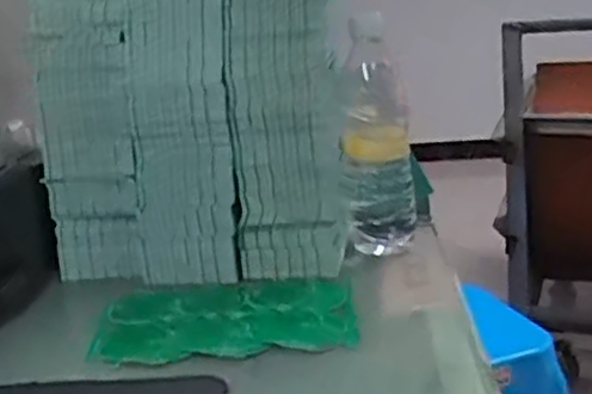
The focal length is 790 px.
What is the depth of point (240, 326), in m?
0.65
